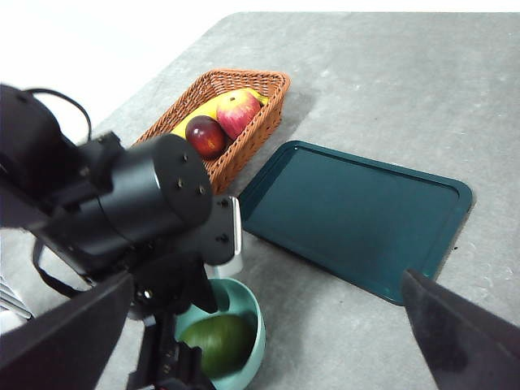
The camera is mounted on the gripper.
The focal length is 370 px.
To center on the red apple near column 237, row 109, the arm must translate left.
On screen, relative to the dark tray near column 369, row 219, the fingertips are lower.
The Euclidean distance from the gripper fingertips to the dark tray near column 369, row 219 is 32.3 centimetres.
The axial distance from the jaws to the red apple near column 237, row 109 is 44.2 centimetres.
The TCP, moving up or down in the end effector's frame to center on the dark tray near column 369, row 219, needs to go 10.9 centimetres down.
